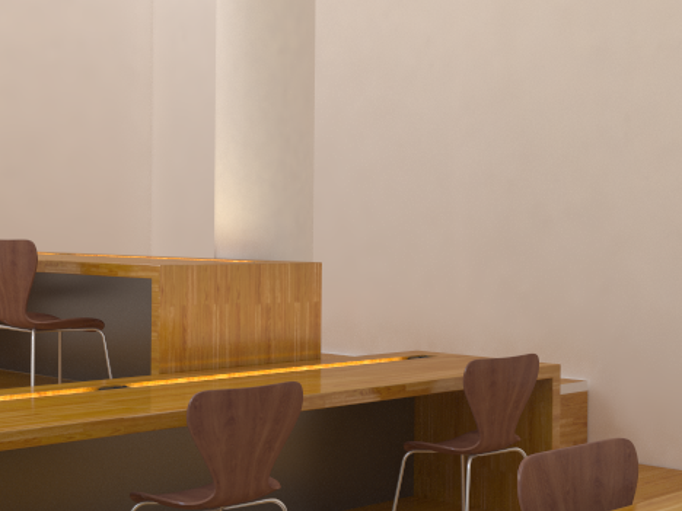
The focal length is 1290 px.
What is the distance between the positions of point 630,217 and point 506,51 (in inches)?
46.1

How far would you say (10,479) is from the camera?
13.7 feet

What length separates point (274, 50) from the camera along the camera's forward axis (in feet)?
18.1

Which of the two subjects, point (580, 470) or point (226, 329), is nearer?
point (580, 470)

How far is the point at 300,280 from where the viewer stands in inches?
198

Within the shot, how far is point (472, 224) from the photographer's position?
22.5 ft

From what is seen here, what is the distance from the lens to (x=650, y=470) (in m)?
5.92

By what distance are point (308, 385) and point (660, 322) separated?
238cm

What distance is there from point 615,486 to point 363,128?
5049 mm

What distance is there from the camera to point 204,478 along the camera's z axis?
468 cm

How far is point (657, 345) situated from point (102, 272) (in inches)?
105

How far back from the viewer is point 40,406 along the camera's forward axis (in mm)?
3770

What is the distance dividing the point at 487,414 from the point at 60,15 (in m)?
5.21

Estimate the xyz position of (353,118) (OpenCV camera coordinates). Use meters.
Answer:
(0.08, -0.80, 7.54)

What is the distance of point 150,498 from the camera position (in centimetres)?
352

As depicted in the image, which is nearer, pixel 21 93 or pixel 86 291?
pixel 86 291

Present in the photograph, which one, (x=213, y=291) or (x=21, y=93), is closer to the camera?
(x=213, y=291)

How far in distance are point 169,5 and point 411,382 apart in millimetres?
5128

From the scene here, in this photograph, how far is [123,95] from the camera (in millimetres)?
8803

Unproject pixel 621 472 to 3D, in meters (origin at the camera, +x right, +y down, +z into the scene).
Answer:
(0.57, 0.44, 2.61)

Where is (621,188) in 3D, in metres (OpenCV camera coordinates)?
(1.36, -0.33, 6.18)

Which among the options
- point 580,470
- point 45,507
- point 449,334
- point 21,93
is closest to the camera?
point 580,470

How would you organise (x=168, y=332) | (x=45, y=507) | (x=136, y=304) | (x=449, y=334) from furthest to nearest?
(x=449, y=334)
(x=136, y=304)
(x=168, y=332)
(x=45, y=507)
